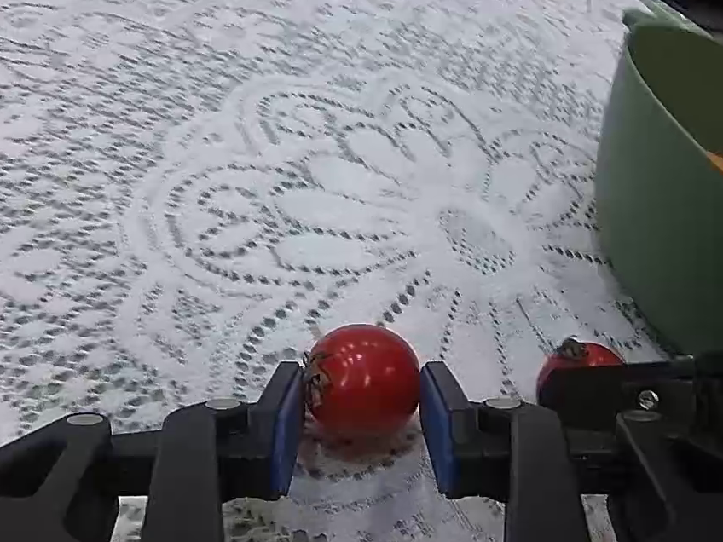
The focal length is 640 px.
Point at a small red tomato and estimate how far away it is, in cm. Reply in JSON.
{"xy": [363, 379], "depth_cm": 14.3}
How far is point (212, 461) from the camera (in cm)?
8.6
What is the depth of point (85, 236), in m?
0.20
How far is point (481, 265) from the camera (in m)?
0.23
